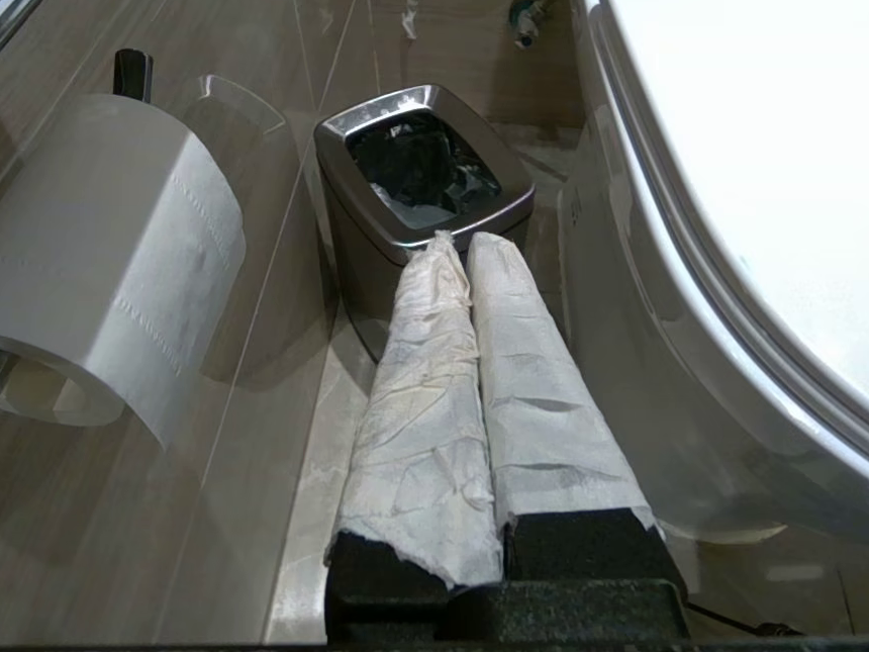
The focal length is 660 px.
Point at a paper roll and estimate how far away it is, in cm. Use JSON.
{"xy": [87, 258], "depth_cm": 19.8}
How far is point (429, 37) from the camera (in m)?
1.013
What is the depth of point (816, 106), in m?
0.459
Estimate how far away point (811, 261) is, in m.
0.381
